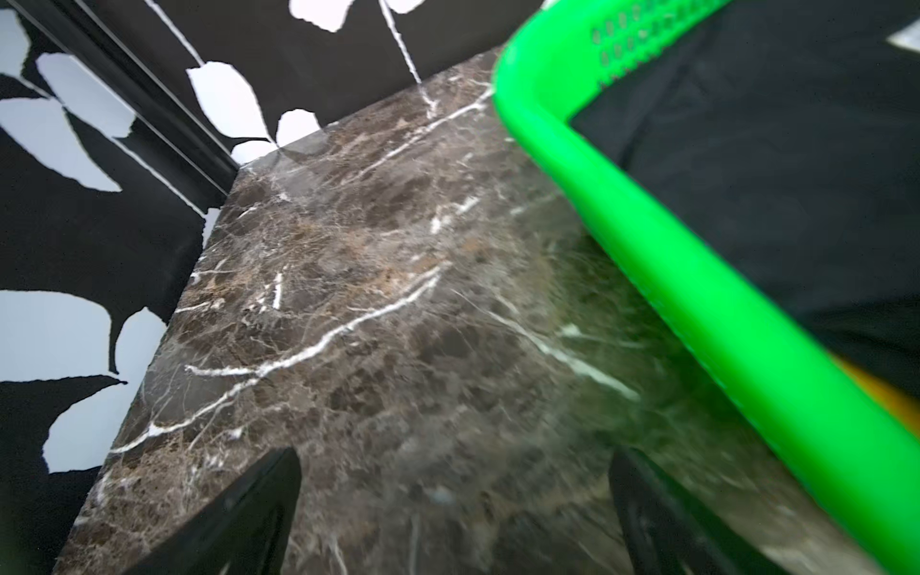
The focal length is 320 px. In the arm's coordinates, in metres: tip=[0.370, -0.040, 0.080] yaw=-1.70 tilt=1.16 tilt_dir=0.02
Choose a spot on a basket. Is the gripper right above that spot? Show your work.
Basket: at (551, 61)
Going straight down, the gripper lands at: (503, 492)
Offset right in the image: about 0.061 m
Offset up in the image: about 0.156 m
Image right, in the arm's axes = (cos(yaw), sin(yaw)) = (cos(-1.70), sin(-1.70)) = (-0.129, -0.992)
Image up, in the arm's axes = (-sin(yaw), cos(yaw)) = (0.992, -0.129)
Move = offset right * image right + offset up * image up = 0.061 * (-0.129, -0.992) + 0.156 * (0.992, -0.129) = (0.147, -0.081) m
Goal = tip + move = (0.370, -0.040) + (0.147, -0.081) = (0.517, -0.121) m
Length of the move = sqrt(0.147^2 + (-0.081)^2) = 0.168 m
Lined up (within 0.02 m)? 0.168 >= 0.02, so no
